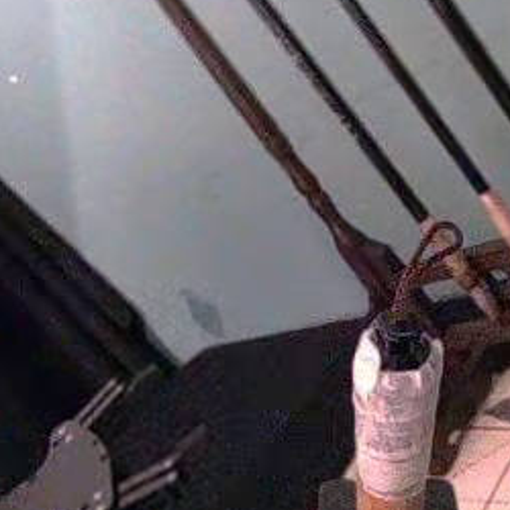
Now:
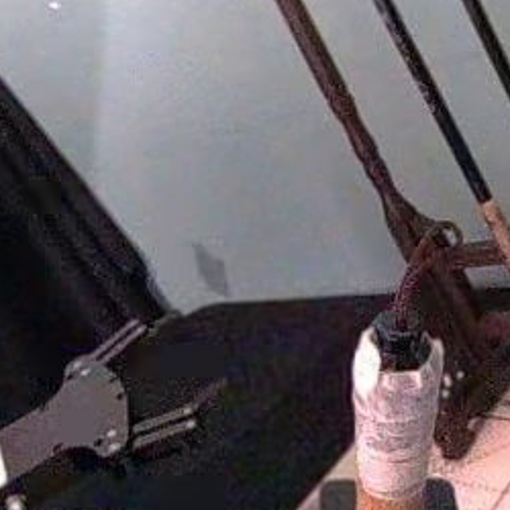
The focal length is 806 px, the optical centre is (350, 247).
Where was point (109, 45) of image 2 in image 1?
[69, 111]
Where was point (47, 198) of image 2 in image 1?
[36, 266]
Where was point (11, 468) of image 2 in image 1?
out of view
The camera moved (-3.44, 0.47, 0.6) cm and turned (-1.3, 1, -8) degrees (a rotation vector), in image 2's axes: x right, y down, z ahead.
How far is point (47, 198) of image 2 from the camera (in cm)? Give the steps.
Match in image 1: (36, 266)
Lens distortion: small
With the camera's turn undone = (36, 266) rotated by (1.3, -1, 8) degrees = (21, 203)
Shift in x = 21 - 47 = -26 px
Pixels from centre = 21 - 350 = -329 px
Depth = (focal length * move right - pixels from centre * move ahead) / shift = (806 * (-3.44) - (-329) * 0.6) / (-26) = (-2772.64 - (-197.4)) / (-26) = -2575.24 / (-26) = 99.0 cm
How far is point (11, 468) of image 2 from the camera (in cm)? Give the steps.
Match in image 1: out of view, so can't triangulate
Depth by eye ~ 43.2 cm
